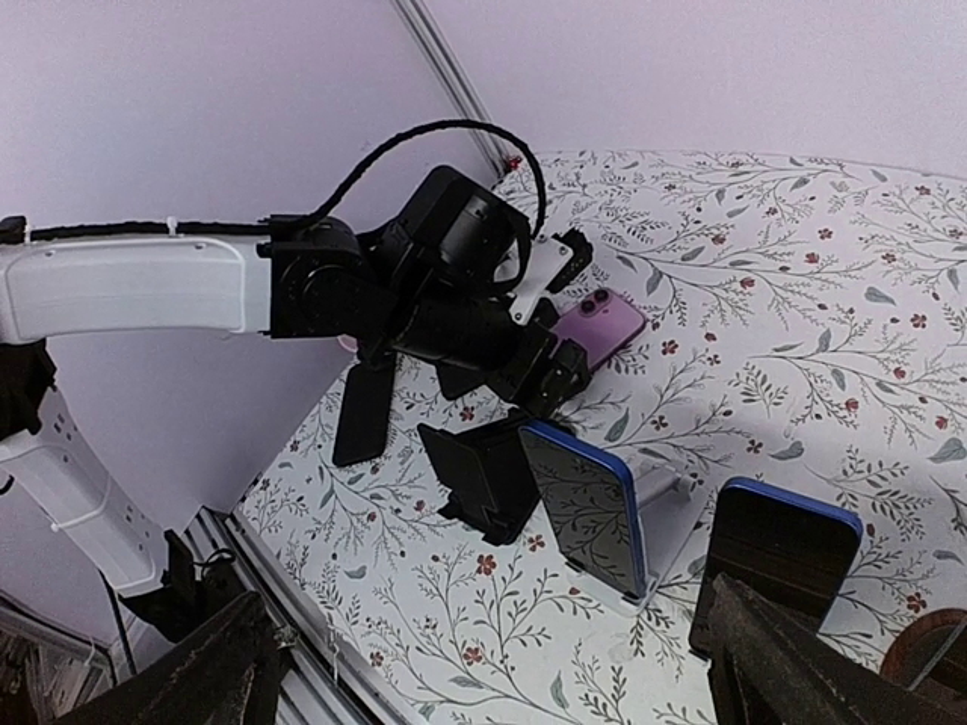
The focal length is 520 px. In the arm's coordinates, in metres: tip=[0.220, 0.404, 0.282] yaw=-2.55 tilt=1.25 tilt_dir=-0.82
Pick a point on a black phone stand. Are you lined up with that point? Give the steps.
Black phone stand: pixel (481, 464)
Where the gripper would land if lowered straight down: (682, 697)
Offset right in the image ≈ -0.095 m
Offset up in the image ≈ 0.167 m
Image right, in the arm's axes = (cos(yaw), sin(yaw)) = (cos(-2.55), sin(-2.55)) = (-0.830, -0.558)
Image up, in the arm's axes = (-sin(yaw), cos(yaw)) = (0.558, -0.830)
Move = offset right · image right + offset up · image up = -0.095 · (-0.830, -0.558) + 0.167 · (0.558, -0.830) = (0.172, -0.086) m
Goal = tip + move = (0.220, 0.404) + (0.172, -0.086) = (0.392, 0.318) m
Length of the move = √(0.172² + (-0.086)²) = 0.192 m
Lined up (within 0.02 m)? 0.192 ≥ 0.02, so no
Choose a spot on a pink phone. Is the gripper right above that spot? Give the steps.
Pink phone: pixel (602, 323)
Where the gripper would land if lowered straight down: (682, 697)
Offset right in the image ≈ 0.000 m
Offset up in the image ≈ 0.336 m
Image right, in the arm's axes = (cos(yaw), sin(yaw)) = (cos(-2.55), sin(-2.55)) = (-0.830, -0.558)
Image up, in the arm's axes = (-sin(yaw), cos(yaw)) = (0.558, -0.830)
Move = offset right · image right + offset up · image up = 0.000 · (-0.830, -0.558) + 0.336 · (0.558, -0.830) = (0.187, -0.279) m
Goal = tip + move = (0.220, 0.404) + (0.187, -0.279) = (0.407, 0.125) m
Length of the move = √(0.187² + (-0.279)²) = 0.336 m
Lined up (within 0.02 m)? 0.336 ≥ 0.02, so no
